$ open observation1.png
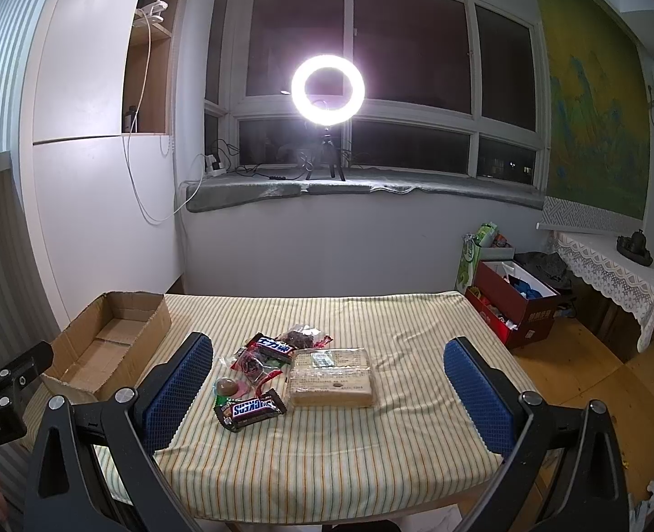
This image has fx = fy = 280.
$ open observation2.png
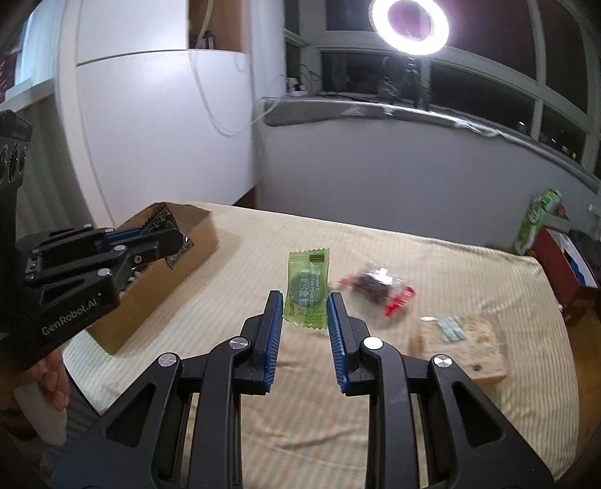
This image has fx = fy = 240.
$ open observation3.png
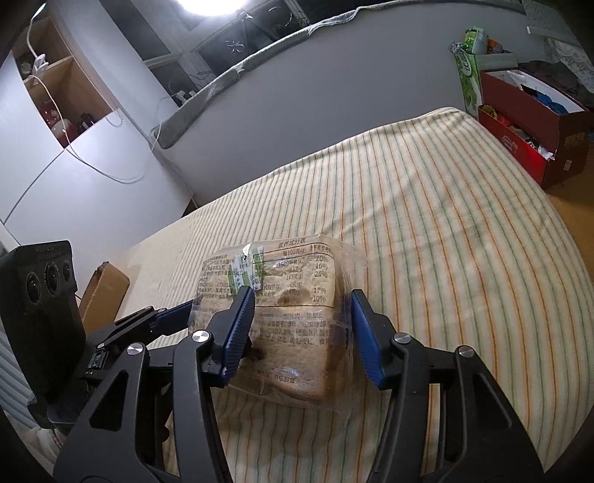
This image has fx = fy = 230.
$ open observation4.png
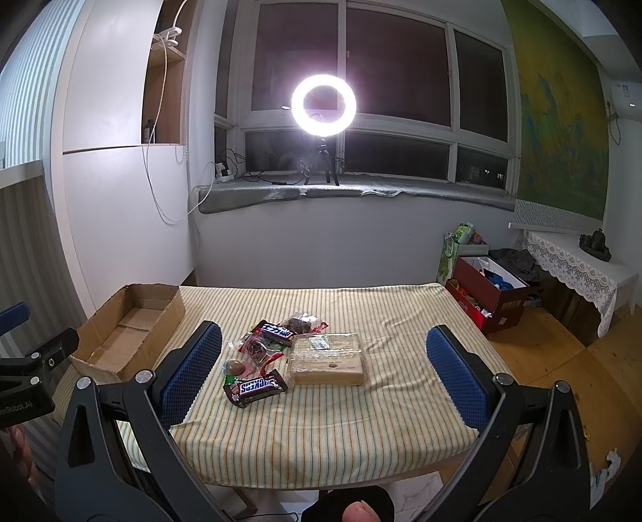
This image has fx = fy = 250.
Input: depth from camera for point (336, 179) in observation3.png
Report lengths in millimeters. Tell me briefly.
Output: About 231 mm from the camera.
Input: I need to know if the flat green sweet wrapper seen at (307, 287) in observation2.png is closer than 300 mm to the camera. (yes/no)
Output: yes
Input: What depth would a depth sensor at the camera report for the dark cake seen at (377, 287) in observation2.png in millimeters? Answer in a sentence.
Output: It's roughly 268 mm from the lens.
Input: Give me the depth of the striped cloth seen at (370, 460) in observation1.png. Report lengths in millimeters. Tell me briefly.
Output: Close to 252 mm.
